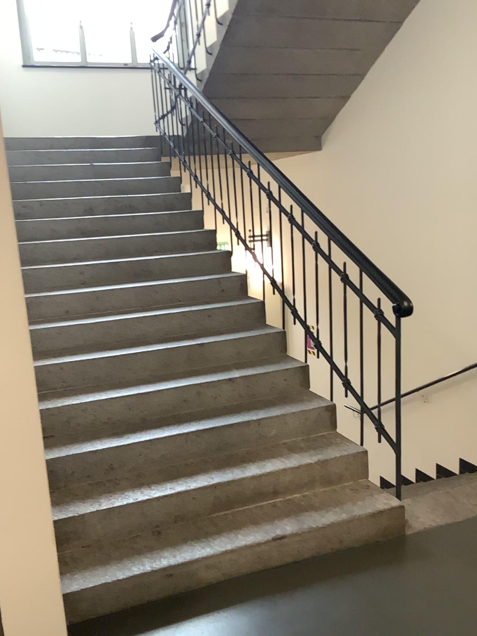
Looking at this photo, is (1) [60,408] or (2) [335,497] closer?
(2) [335,497]

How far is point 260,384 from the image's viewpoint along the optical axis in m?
3.57

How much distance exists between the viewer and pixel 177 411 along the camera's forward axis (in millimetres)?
3321

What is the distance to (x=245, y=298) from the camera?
4.33 metres

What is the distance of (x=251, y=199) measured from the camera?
4480 mm

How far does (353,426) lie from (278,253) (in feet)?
4.10

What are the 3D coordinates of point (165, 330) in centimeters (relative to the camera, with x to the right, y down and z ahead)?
(-45, 8, 388)

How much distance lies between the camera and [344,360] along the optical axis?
11.3 ft

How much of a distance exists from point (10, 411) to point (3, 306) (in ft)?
0.89

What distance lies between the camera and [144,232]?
15.8 feet

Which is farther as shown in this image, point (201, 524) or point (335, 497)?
point (335, 497)

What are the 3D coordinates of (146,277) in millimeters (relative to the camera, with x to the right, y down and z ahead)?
(-627, -280, 4350)

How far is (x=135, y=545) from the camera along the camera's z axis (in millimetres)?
2637

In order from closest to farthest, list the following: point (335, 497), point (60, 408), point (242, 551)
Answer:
point (242, 551) < point (335, 497) < point (60, 408)

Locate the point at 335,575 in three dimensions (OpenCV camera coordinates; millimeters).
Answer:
(398, 1061, 2602)

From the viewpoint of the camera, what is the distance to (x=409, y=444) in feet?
11.8

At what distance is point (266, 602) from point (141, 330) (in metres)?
1.87

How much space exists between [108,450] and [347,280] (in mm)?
1494

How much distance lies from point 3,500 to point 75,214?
352 centimetres

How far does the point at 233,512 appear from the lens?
2869 mm

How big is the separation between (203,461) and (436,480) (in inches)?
49.4

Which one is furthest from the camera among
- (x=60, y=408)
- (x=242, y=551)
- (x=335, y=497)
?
(x=60, y=408)

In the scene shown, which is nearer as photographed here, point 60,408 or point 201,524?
point 201,524
